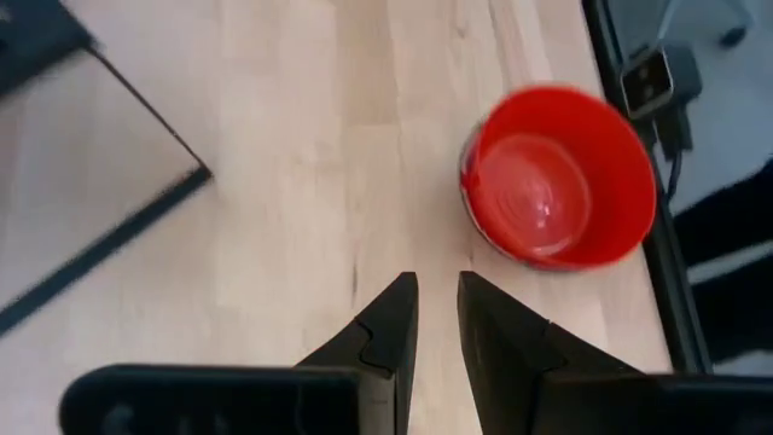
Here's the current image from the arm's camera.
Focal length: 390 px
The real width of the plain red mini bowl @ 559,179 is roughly 11.7 centimetres.
